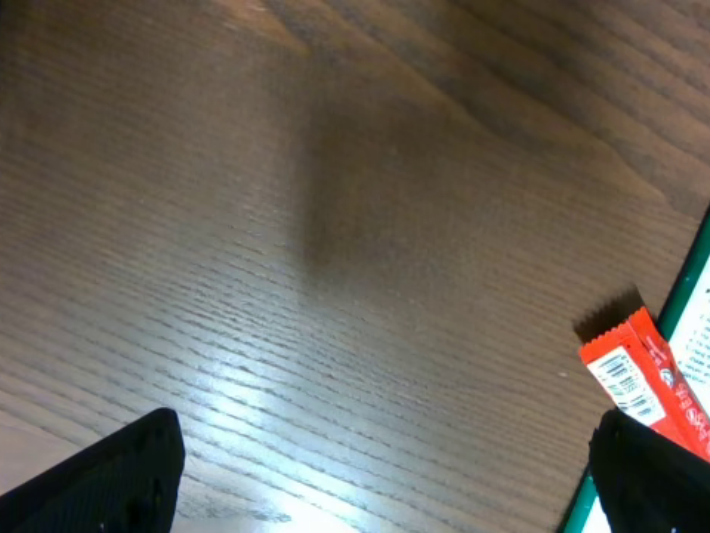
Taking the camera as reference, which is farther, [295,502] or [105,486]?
[295,502]

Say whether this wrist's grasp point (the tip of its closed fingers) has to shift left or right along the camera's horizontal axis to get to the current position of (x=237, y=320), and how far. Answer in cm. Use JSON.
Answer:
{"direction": "left", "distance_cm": 5.3}

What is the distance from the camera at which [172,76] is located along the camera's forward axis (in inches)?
7.46

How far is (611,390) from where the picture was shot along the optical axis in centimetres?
18.6

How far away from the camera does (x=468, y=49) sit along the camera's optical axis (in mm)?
187

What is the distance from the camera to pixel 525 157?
0.191 m

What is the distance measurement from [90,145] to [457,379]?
174 millimetres

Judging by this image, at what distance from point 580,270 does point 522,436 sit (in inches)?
2.97

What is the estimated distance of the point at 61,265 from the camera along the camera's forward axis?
197 millimetres

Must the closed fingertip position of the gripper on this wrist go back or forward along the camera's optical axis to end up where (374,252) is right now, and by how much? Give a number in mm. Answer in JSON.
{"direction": "forward", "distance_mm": 101}

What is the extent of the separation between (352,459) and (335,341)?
5.2 cm

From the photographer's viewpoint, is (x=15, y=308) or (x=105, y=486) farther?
(x=15, y=308)

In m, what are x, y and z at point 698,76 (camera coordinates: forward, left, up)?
(0.187, -0.142, 0.078)

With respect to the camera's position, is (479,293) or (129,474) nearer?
(129,474)

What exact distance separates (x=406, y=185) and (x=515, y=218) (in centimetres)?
4.7

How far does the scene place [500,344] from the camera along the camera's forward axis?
0.653ft

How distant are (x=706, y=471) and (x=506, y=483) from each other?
0.512ft

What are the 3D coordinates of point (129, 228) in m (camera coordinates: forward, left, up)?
(0.195, 0.089, 0.015)

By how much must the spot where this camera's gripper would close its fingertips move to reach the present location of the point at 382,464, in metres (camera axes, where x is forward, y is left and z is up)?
(0.110, -0.007, -0.051)

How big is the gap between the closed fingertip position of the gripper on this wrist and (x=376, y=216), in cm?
11.3

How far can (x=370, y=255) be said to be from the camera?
0.196 meters

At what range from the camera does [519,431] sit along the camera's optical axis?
0.203m

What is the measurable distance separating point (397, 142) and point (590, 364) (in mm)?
119

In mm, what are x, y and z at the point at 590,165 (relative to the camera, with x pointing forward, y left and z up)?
(191, -97, 42)

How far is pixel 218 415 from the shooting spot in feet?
0.666
